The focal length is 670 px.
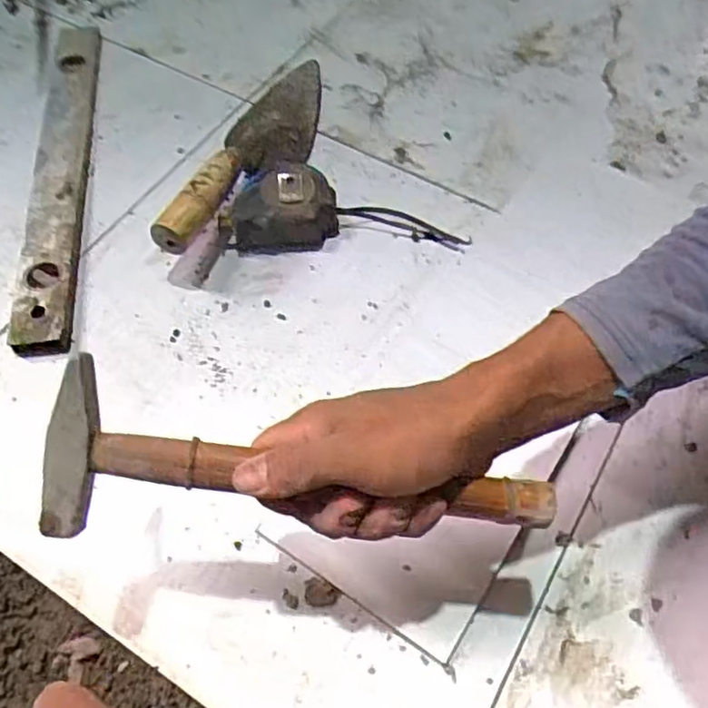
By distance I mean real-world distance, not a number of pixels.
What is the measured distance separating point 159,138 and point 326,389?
0.380 m

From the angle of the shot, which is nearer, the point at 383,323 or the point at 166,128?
the point at 383,323

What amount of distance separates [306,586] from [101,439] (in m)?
0.195

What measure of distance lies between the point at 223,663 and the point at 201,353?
0.832 feet

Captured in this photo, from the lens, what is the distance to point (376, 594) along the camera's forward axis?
467 millimetres

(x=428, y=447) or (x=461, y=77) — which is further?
(x=461, y=77)

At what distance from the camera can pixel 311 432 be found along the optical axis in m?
0.354

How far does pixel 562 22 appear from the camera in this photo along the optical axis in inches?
31.51

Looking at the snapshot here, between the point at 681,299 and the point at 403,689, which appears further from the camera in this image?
the point at 403,689

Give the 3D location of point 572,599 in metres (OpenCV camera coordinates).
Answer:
(0.157, 0.177, 0.480)

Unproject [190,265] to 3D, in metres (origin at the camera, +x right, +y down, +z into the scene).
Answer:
(-0.157, -0.085, 0.637)

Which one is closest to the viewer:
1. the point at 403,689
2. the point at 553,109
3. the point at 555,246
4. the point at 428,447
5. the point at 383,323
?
the point at 428,447

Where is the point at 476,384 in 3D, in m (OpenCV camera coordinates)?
(0.066, 0.016, 0.355)

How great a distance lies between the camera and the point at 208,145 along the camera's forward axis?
2.394ft

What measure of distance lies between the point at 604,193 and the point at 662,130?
0.376 feet

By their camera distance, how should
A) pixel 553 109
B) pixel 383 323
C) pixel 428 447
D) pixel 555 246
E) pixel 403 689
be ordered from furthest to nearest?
pixel 553 109 > pixel 555 246 > pixel 383 323 > pixel 403 689 > pixel 428 447

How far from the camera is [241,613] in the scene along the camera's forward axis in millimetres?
475

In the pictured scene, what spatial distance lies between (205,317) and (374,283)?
0.159 metres

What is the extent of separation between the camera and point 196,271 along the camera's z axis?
634 mm

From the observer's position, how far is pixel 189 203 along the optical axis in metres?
0.583

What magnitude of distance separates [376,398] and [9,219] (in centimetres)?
49.7

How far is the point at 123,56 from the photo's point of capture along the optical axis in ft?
2.669

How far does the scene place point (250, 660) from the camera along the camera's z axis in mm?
458
